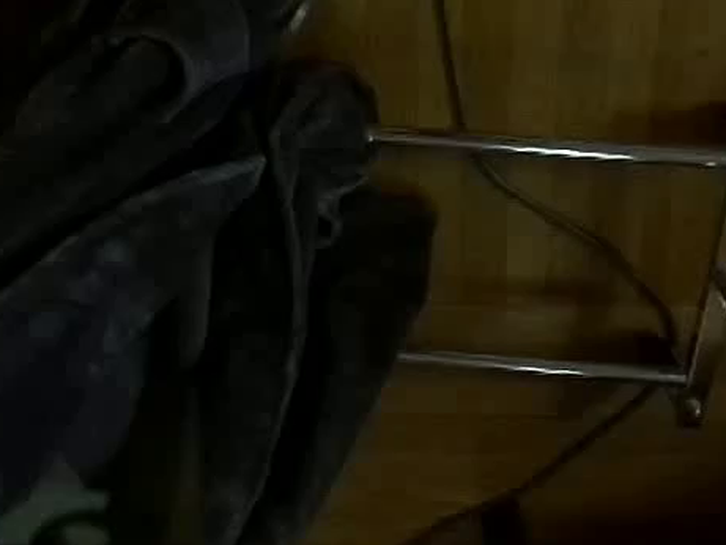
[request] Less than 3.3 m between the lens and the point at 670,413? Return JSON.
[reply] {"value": true}
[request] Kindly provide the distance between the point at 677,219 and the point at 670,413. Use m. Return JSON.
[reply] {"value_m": 0.26}
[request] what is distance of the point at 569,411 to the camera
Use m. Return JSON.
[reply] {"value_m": 1.47}
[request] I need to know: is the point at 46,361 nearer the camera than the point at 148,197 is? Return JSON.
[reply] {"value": true}
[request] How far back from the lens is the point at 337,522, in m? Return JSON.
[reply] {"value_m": 1.56}
